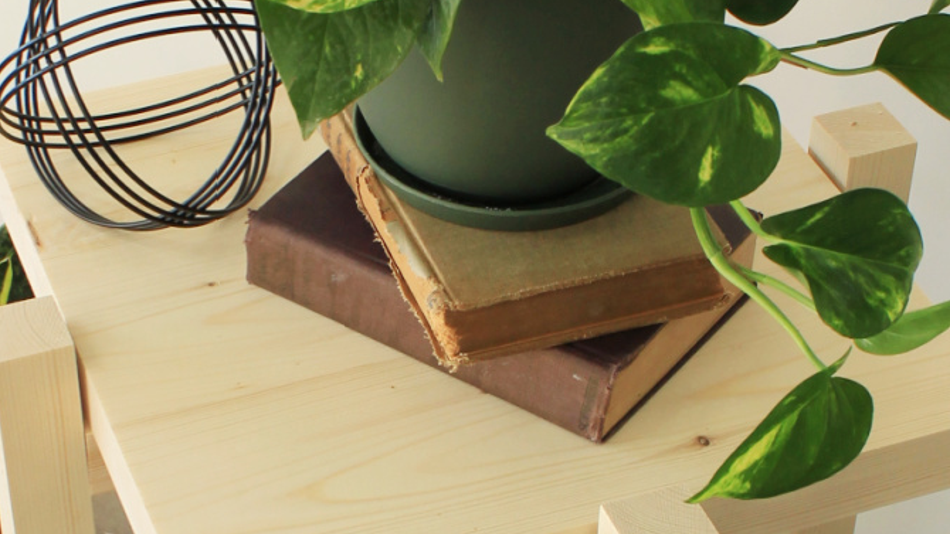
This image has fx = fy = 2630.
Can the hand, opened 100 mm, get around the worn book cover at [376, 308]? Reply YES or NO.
NO
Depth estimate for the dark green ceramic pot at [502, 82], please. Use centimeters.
Somewhere near 116 cm.
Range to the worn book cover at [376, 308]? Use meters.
Around 1.26 m.
